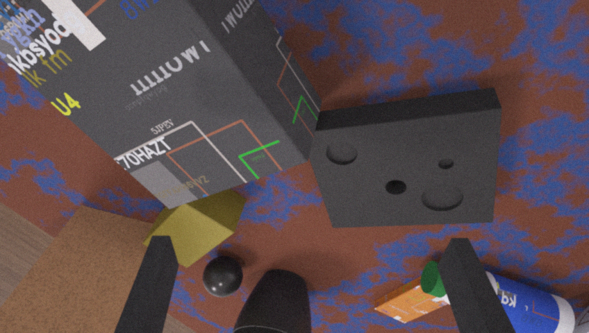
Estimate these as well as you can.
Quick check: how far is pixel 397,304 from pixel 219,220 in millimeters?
223 millimeters.

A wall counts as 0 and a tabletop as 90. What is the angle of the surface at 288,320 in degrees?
6 degrees.

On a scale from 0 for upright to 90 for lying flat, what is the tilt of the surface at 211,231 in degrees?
90 degrees.

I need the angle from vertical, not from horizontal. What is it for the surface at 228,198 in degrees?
0 degrees.

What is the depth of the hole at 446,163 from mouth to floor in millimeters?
4 millimeters.

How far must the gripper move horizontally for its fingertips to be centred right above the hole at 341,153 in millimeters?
67 millimeters.

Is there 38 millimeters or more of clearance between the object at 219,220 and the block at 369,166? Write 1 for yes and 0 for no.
1

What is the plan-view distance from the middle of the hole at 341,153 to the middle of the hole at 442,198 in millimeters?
81 millimeters.

